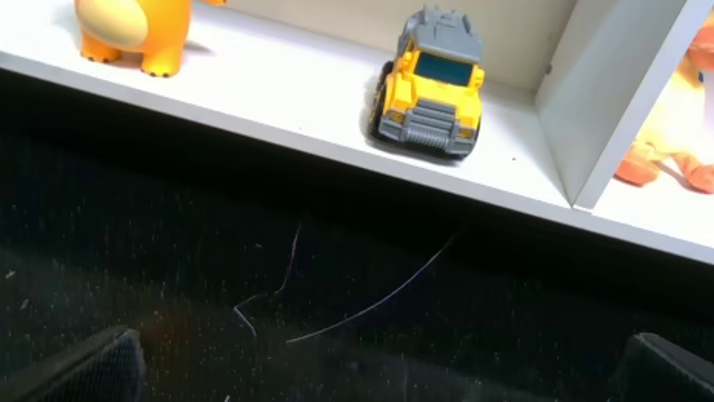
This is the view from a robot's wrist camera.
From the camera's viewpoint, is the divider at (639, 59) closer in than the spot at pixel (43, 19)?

yes

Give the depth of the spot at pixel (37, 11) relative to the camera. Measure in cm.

It's 36.2 cm away.

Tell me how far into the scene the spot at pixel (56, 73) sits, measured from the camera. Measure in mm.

That's 304 mm.

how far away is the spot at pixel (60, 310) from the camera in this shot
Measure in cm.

The spot at pixel (60, 310) sits about 26.8 cm away.

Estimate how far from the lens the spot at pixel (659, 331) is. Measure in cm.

36.6 cm.

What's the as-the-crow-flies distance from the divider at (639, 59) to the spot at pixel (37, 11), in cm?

Around 40.1 cm, point to point.

